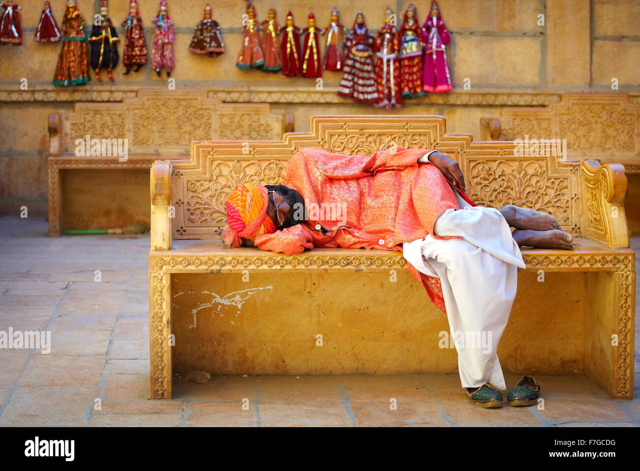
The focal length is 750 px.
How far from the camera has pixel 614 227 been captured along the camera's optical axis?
3.87m

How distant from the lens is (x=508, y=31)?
32.2 ft

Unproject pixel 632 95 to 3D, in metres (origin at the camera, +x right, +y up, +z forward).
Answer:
(3.96, 1.77, 9.53)

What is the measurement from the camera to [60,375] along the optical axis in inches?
161

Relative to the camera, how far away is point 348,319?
14.0 ft

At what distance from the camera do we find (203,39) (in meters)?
9.48

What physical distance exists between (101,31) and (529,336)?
7148 millimetres

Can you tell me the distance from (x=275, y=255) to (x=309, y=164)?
65 centimetres

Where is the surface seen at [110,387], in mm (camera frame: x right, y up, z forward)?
(-1086, -787, 3902)

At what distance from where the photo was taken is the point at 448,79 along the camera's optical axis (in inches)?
378

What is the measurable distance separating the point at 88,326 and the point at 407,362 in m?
2.19

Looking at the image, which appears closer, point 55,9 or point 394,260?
point 394,260

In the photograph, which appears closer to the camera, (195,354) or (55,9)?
(195,354)

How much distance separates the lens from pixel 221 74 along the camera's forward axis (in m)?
9.69

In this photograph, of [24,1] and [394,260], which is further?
[24,1]

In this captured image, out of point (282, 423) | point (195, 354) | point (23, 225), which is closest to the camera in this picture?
point (282, 423)

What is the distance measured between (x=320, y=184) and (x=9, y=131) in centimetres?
703

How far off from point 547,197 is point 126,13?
272 inches

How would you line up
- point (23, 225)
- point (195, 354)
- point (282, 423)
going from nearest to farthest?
point (282, 423) → point (195, 354) → point (23, 225)

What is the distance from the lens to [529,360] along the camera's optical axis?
4301 mm

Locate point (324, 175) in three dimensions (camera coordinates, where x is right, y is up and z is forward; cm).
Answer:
(3, 32, 404)

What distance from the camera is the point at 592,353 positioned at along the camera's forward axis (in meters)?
4.17

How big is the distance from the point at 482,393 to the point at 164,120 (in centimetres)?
632
